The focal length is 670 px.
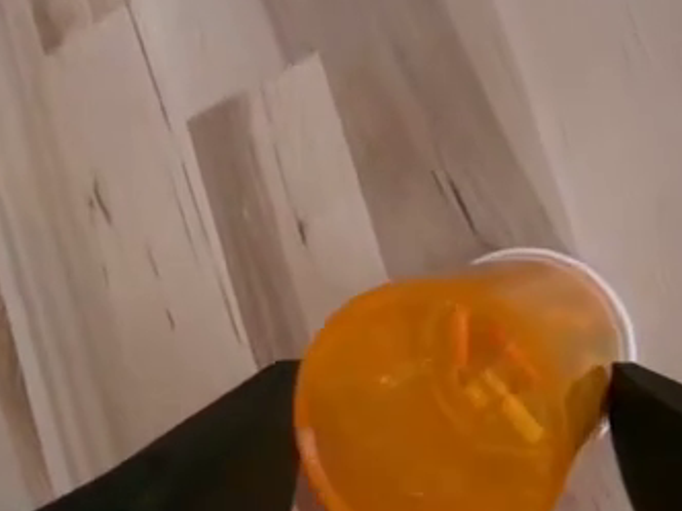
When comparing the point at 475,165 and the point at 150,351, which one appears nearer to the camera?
the point at 475,165

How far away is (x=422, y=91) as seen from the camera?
155mm

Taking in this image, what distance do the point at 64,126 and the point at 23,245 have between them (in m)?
0.041

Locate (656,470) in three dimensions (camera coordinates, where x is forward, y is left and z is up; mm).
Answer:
(86, -43, -29)

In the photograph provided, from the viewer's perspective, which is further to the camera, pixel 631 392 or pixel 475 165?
pixel 475 165

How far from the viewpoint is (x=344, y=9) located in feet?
0.538

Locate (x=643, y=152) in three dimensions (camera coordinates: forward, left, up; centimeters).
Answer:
(13.2, -6.2, 2.1)

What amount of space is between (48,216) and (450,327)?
0.166 metres

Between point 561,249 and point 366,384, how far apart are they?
0.069 metres

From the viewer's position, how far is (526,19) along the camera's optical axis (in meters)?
0.143

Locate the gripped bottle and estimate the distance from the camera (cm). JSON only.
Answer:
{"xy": [440, 405], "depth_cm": 8.5}

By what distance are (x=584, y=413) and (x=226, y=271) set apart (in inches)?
4.43

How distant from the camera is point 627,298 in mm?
134

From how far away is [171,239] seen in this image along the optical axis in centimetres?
19.1

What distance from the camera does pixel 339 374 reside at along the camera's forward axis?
0.302 feet

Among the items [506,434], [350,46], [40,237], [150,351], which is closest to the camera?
[506,434]

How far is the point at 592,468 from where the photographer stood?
137mm

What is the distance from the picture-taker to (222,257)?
18.2 cm
